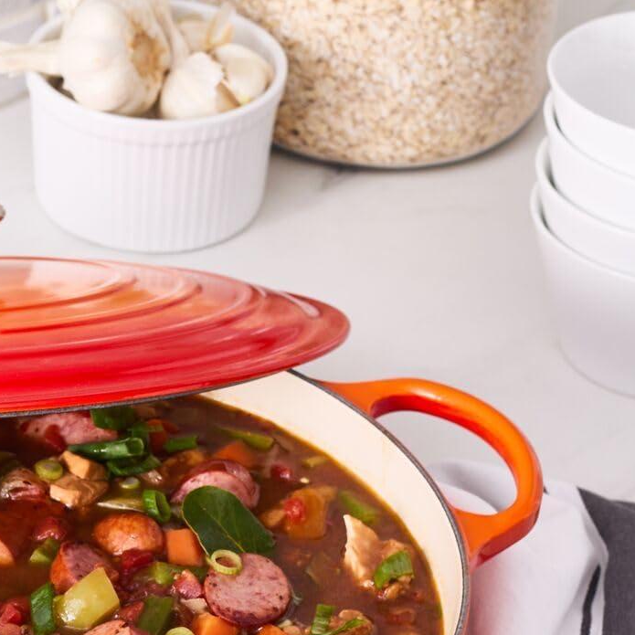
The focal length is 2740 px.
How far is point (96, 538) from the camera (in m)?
1.023
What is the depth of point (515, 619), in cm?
103.1
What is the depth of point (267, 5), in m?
1.333
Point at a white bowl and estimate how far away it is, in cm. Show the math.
Location: (153, 160)
Edge pixels: (36, 182), (271, 135)
Apparent span = √((271 − 36)² + (182 − 135)²) = 240 px
True span ≈ 11.4 cm
Distance = focal length × true span / apparent span = 2740 × 11.4 / 240 = 130.2 cm
